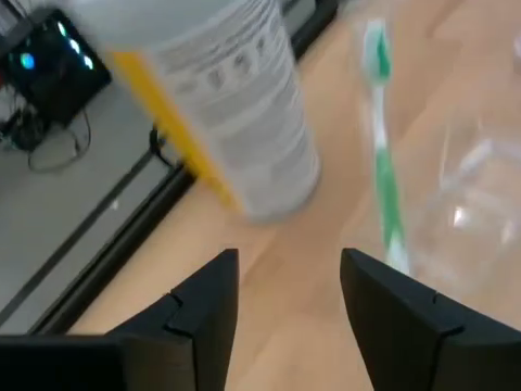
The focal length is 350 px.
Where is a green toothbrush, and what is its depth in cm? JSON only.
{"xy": [377, 49], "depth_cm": 17.0}
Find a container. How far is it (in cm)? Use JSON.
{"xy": [199, 53], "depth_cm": 17.2}
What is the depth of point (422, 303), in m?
0.069
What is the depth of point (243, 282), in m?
0.289
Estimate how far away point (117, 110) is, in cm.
201.6
